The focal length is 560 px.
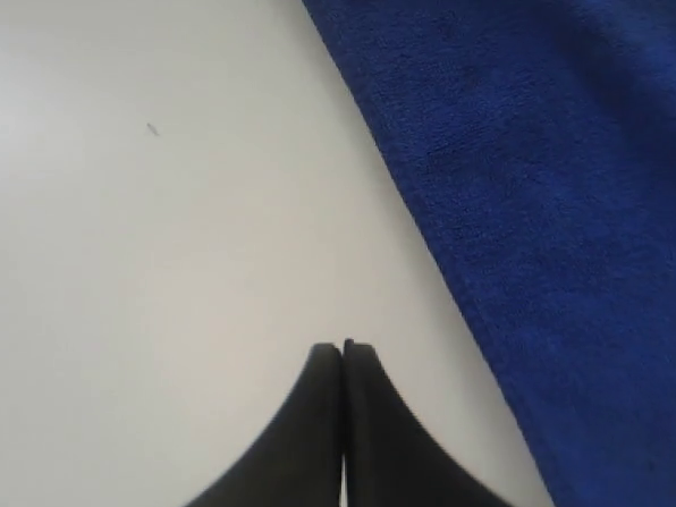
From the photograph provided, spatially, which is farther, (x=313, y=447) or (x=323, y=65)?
(x=323, y=65)

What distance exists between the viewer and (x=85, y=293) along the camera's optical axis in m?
0.21

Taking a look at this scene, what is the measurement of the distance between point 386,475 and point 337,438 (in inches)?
0.54

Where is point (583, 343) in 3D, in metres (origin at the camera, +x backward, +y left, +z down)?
(-0.171, -0.074, 0.027)

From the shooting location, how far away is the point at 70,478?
0.21m

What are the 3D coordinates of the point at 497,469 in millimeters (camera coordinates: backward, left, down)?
(-188, -52, 71)

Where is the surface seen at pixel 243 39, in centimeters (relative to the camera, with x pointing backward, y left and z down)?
(-20.2, 3.5, -7.8)

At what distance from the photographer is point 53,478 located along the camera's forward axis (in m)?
0.21

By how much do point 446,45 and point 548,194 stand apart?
0.06 meters

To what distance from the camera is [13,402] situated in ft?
0.70

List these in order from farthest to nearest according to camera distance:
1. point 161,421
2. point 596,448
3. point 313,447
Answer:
point 161,421
point 596,448
point 313,447

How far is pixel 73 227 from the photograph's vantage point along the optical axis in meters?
0.21

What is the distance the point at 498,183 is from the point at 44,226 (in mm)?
166

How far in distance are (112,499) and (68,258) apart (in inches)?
3.53

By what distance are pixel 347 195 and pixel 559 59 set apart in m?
0.08

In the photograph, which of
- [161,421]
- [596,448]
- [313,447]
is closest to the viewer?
[313,447]

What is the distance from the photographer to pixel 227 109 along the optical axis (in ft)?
0.67

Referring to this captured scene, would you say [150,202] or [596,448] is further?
[150,202]

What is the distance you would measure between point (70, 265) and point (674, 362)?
205 millimetres

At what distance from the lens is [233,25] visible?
20.3 centimetres

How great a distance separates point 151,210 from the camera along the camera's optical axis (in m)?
0.21

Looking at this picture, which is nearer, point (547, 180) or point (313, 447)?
point (313, 447)

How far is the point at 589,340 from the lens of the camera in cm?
17.1
